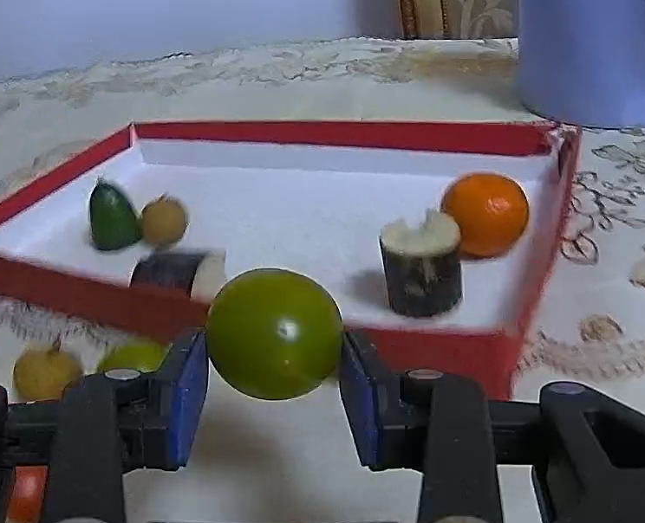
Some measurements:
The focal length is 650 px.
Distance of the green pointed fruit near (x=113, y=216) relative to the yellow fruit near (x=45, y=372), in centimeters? 13.4
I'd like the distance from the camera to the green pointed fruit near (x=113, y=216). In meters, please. 0.355
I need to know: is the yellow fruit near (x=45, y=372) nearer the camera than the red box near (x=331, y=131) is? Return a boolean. True
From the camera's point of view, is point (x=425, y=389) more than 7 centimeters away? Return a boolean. True
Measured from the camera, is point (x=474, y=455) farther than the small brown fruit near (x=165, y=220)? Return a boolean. False
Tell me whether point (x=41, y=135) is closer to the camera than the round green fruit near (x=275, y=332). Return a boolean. False
